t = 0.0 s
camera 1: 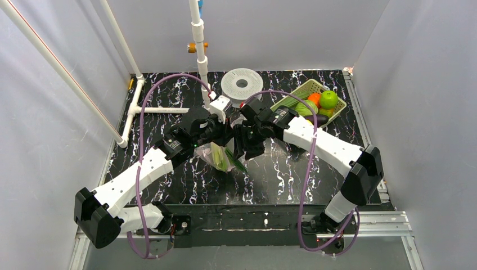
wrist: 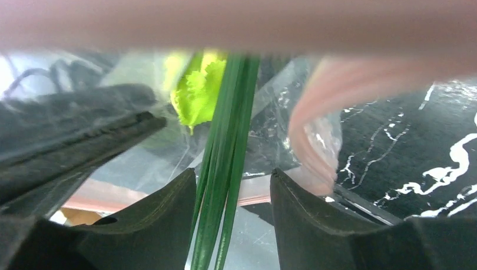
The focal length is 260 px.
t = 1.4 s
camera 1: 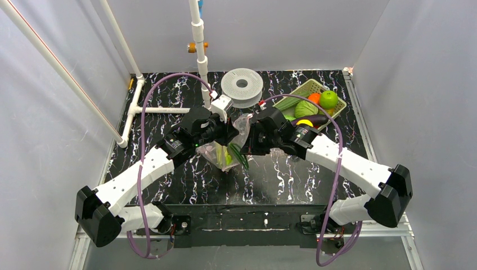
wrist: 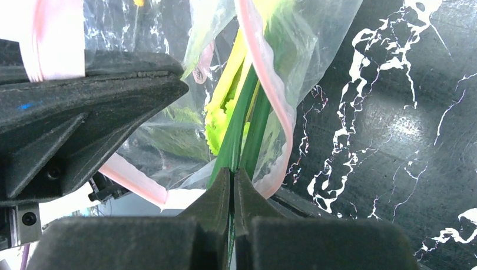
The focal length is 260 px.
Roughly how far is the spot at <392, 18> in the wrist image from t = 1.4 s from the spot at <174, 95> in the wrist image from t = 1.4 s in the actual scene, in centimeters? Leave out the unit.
23.2
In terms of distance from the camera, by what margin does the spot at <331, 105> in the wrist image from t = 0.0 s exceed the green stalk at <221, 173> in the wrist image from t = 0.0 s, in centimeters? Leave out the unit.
12.3
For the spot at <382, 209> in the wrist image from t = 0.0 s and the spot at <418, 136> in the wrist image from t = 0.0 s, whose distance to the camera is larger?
spot at <382, 209> in the wrist image from t = 0.0 s
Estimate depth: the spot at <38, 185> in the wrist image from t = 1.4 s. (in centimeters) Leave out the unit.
11.0
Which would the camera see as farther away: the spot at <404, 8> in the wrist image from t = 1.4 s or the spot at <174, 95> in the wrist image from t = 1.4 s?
spot at <404, 8> in the wrist image from t = 1.4 s
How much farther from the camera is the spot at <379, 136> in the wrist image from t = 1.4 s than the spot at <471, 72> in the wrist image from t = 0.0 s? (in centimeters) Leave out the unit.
6.4
